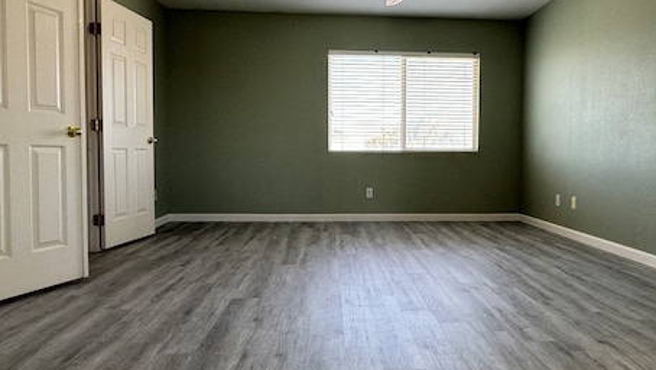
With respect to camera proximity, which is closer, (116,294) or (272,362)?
(272,362)

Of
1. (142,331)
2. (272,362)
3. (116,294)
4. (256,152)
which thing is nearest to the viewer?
(272,362)

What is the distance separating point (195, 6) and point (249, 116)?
4.72 feet

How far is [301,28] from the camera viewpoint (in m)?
5.70

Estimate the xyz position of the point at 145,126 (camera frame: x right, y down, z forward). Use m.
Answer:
(-1.82, -0.59, 4.73)

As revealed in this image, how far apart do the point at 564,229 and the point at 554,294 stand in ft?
7.44

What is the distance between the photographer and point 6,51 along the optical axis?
105 inches

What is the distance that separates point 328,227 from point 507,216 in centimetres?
242

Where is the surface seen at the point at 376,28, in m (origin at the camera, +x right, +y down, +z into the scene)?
(0.63, -2.00, 5.70)

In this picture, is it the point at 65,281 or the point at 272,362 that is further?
the point at 65,281

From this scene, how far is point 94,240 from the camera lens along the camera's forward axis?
409 centimetres

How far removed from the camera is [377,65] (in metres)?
5.76

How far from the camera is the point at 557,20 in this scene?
479 cm

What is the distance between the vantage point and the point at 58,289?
2.96 metres

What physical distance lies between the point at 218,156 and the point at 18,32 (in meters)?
3.17

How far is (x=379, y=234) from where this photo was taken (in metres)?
4.80

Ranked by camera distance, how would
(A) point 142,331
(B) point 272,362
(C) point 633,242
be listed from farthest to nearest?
(C) point 633,242 → (A) point 142,331 → (B) point 272,362

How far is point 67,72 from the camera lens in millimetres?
3012

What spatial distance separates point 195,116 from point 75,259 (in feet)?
9.97

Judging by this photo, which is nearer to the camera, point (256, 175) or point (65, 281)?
point (65, 281)

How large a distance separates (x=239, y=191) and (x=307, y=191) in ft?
2.79

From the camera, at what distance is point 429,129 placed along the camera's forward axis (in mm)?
5835

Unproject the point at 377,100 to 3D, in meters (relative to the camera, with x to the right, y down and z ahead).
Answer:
(0.65, -1.09, 5.79)
